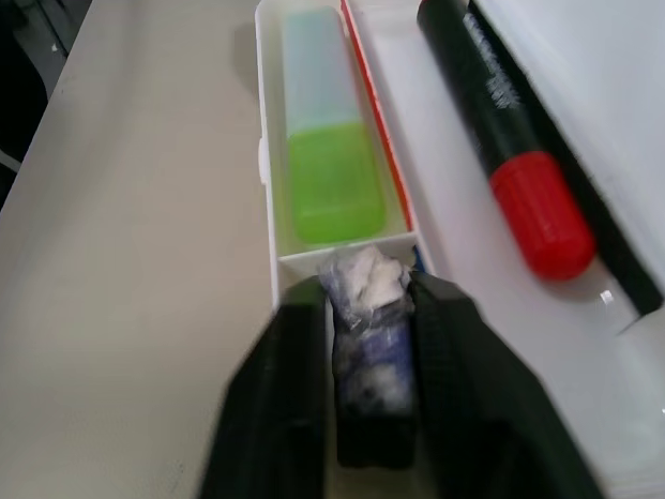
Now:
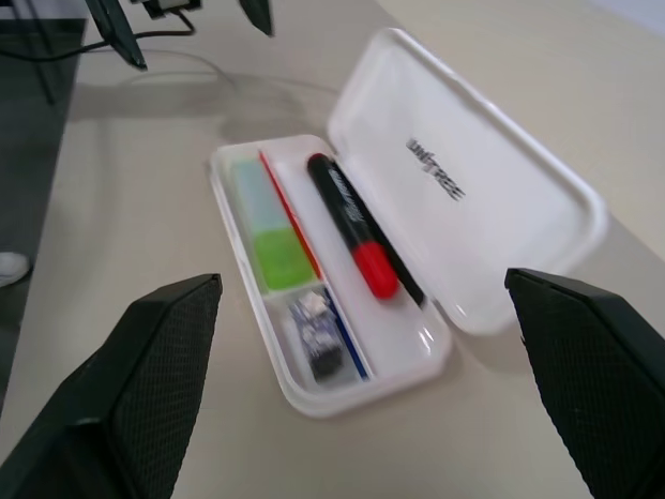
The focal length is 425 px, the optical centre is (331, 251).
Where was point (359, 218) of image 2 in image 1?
[511, 101]
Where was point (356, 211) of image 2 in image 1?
[507, 87]
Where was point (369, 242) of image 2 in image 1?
[530, 152]
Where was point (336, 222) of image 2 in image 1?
[463, 112]
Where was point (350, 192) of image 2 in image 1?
[497, 51]
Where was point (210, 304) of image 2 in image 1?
on the gripper
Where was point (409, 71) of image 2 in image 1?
out of view
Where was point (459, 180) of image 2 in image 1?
out of view
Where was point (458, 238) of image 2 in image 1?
out of view
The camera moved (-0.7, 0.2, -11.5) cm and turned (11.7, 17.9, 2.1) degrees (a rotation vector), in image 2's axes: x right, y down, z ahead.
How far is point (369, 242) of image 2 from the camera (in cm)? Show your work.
Same point in image 1: (530, 152)
Lens distortion: small
Corrected for the turn = (530, 152) rotated by (-11.7, -17.9, -2.1) degrees = (380, 242)
Parallax in x = 380 − 369 = 11 px
Pixels from centre = 380 − 331 = 49 px
Depth = (focal length × move right − pixels from centre × move ahead) / parallax = (425 × (-0.7) − 49 × (-11.5)) / 11 = (-297.5 − (-563.5)) / 11 = 266 / 11 = 24.2 cm
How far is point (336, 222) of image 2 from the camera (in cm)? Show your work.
Same point in image 1: (463, 112)
Lens distortion: small
Corrected for the turn = (463, 112) rotated by (-11.7, -17.9, -2.1) degrees = (320, 206)
Parallax in x = 320 − 336 = -16 px
Pixels from centre = 320 − 331 = -11 px
Depth = (focal length × move right − pixels from centre × move ahead) / parallax = (425 × (-0.7) − (-11) × (-11.5)) / (-16) = (-297.5 − 126.5) / (-16) = -424 / (-16) = 26.5 cm
